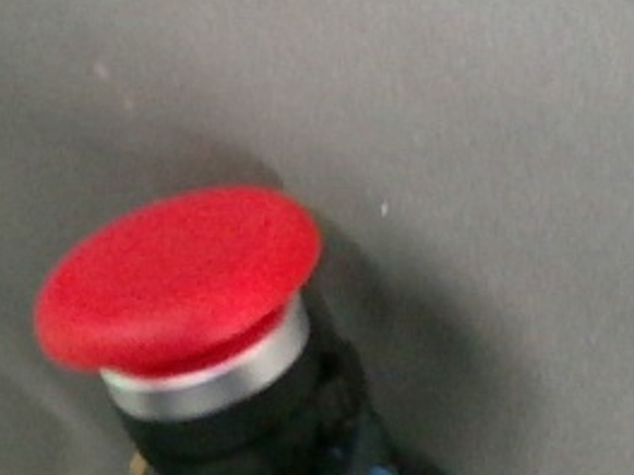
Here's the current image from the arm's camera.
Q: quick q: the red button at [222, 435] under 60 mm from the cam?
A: No.
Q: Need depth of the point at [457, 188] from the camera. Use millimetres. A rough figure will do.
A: 133 mm.
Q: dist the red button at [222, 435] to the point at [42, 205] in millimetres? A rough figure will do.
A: 53 mm.
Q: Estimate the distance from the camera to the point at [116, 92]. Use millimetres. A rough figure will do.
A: 136 mm.
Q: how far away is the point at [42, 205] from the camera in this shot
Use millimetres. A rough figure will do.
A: 147 mm.
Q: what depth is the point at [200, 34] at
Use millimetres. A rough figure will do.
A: 130 mm.
